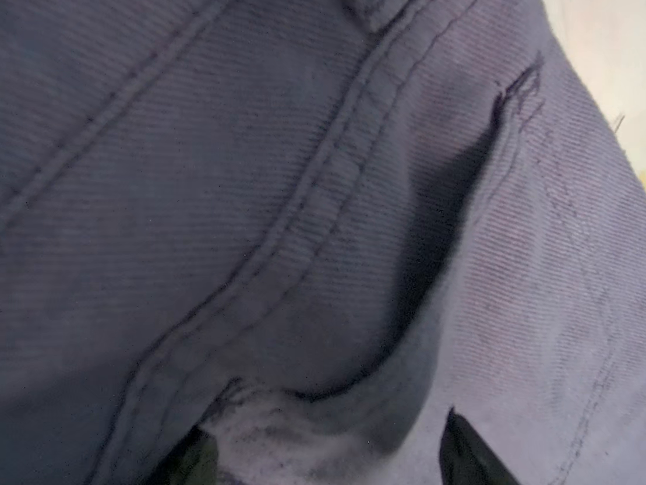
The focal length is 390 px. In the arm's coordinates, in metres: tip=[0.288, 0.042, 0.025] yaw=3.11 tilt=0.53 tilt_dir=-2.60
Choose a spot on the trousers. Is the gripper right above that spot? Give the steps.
Trousers: at (205, 158)
Spot straight below the gripper: (330, 407)
Error right in the image ~ -0.025 m
Error up in the image ~ 0.059 m
Image right, in the arm's axes = (cos(yaw), sin(yaw)) = (cos(3.11), sin(3.11)) = (-1.000, 0.032)
Image up, in the arm's axes = (-sin(yaw), cos(yaw)) = (-0.032, -1.000)
Move = error right * image right + error up * image up = -0.025 * (-1.000, 0.032) + 0.059 * (-0.032, -1.000) = (0.023, -0.060) m
Target = tip + move = (0.288, 0.042) + (0.023, -0.060) = (0.311, -0.018) m
Length of the move = sqrt(0.023**2 + (-0.060)**2) = 0.064 m
Lined up (within 0.02 m)? 0.064 >= 0.02, so no
